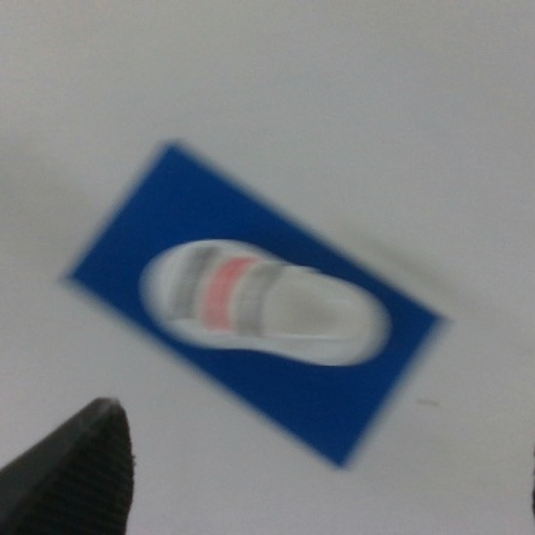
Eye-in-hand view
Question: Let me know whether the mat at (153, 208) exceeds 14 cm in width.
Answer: nope

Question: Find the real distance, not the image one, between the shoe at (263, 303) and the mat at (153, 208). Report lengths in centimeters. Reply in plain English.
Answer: A string stretched from the shoe at (263, 303) to the mat at (153, 208) would measure 9.5 cm.

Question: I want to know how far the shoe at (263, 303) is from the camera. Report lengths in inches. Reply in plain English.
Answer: The z-distance from the camera to the shoe at (263, 303) is 14.1 in.

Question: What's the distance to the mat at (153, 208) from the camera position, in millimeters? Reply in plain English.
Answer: The camera sees the mat at (153, 208) at a depth of 398 mm.

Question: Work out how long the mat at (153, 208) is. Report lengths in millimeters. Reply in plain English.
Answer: In real life, the mat at (153, 208) is about 191 mm long.

